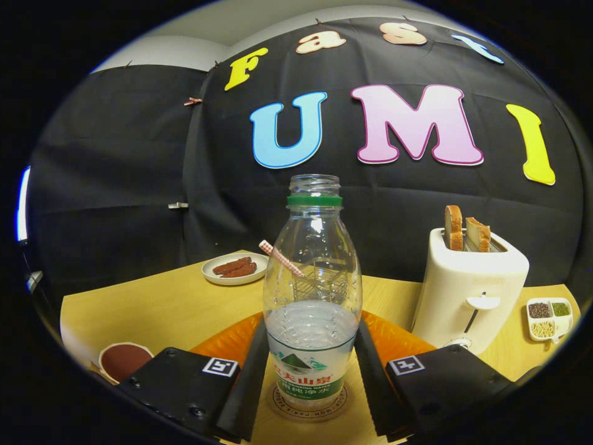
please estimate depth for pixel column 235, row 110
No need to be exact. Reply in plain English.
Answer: Measured from the camera, pixel column 235, row 110 is 76 cm away.
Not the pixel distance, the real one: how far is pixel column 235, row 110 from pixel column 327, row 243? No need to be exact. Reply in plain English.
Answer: distance from pixel column 235, row 110 to pixel column 327, row 243 is roughly 94 cm
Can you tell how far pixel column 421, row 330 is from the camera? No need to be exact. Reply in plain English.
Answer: In this image, the depth of pixel column 421, row 330 is roughly 16 cm.
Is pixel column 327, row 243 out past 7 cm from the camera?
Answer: yes
